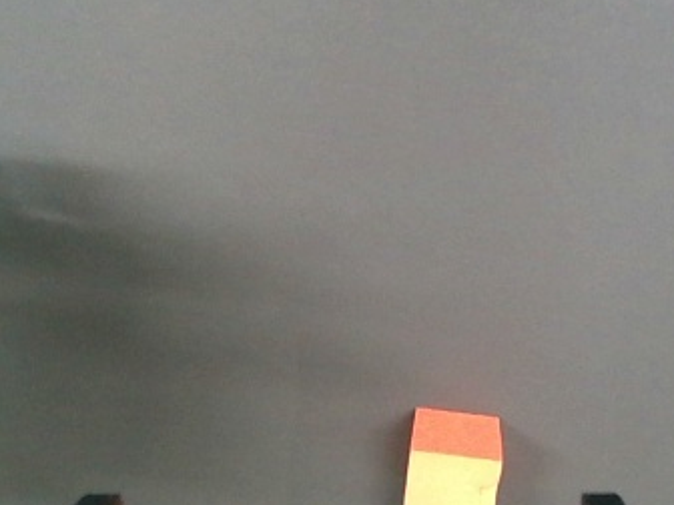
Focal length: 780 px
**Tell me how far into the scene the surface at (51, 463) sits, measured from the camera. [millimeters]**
612 millimeters

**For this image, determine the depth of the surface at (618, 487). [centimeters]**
55 centimeters

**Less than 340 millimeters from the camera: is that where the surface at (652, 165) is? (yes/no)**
No

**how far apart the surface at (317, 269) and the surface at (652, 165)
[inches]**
9 inches

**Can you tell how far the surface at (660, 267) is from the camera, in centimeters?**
50 centimeters

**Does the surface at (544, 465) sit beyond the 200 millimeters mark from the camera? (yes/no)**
Yes

